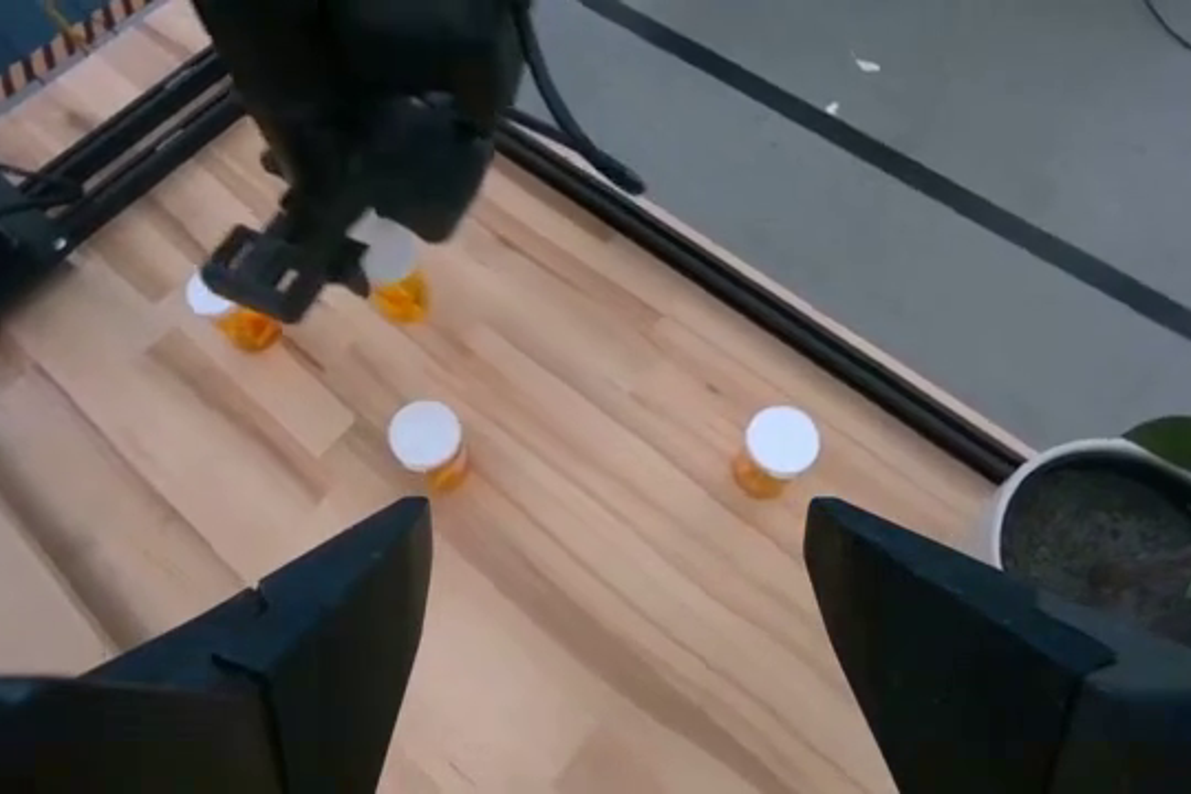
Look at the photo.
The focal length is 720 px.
Teleop here, how wide is the white cap located at <424, 426> so I can set the jaws?
(1) 5 cm
(2) 10 cm

(1) 5 cm

Of the white cap located at <424, 426> and the pill bottle located at <259, 338>, which is a longer way from the camera?
(1) the white cap
(2) the pill bottle

(2) the pill bottle

